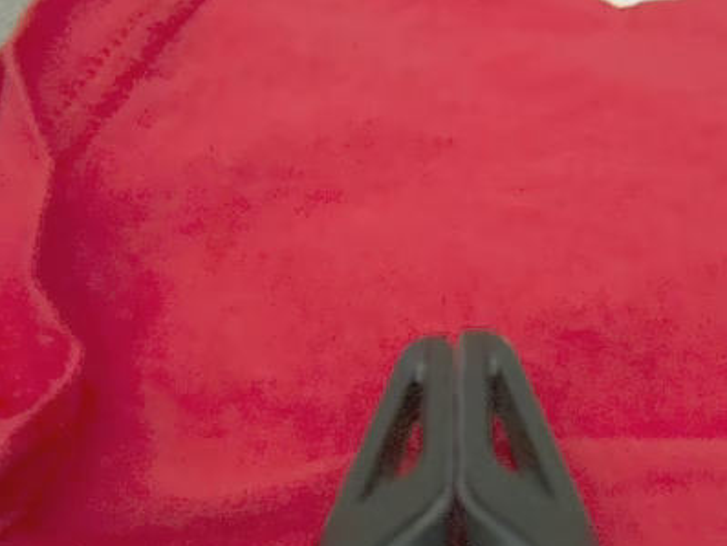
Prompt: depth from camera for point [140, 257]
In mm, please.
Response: Roughly 142 millimeters

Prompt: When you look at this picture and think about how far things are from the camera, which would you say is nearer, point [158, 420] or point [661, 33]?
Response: Point [158, 420]

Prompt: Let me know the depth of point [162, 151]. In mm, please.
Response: Roughly 151 millimeters

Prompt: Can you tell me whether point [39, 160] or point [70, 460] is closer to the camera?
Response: Point [70, 460]

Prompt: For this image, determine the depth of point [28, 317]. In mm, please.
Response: Roughly 133 millimeters

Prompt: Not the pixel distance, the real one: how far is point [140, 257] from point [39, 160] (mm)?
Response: Roughly 22 millimeters

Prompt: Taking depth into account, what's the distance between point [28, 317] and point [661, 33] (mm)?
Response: Roughly 112 millimeters

